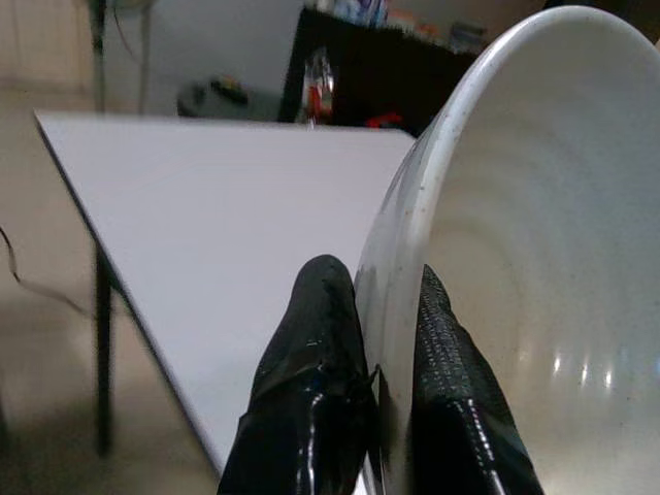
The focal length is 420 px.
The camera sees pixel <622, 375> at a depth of 0.144 m.
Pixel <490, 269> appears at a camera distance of 0.134 m.
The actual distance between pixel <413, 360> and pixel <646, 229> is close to 0.118 m.
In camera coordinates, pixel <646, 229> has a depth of 0.135 m.
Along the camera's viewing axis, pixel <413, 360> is 0.062 m out.
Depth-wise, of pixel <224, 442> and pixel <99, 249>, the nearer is pixel <224, 442>.
